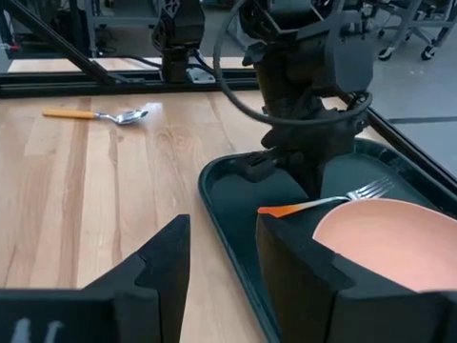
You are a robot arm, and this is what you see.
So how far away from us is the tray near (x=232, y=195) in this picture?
About 42 centimetres.

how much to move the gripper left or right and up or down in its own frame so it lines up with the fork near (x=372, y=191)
You'd move 25 centimetres right and 13 centimetres down.

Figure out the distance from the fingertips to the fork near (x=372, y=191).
approx 43 centimetres

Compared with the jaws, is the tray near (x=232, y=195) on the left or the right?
Right for the tray near (x=232, y=195).

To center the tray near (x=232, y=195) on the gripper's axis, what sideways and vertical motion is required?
The gripper should go 4 centimetres right and 12 centimetres down.

